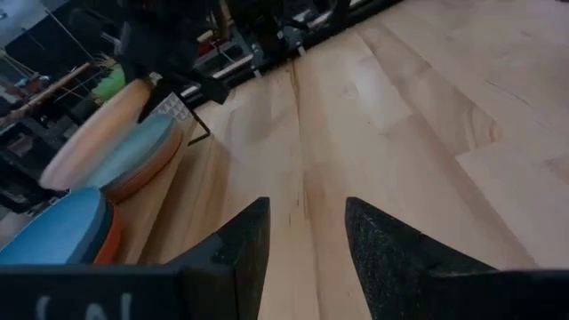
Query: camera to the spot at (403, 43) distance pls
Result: It's about 443 mm away.
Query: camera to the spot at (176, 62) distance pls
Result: It's about 328 mm away.
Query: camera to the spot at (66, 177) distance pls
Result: It's about 320 mm away.
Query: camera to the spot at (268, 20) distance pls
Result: It's about 588 mm away.
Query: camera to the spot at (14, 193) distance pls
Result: It's about 2794 mm away.
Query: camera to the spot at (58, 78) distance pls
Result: It's about 3580 mm away.
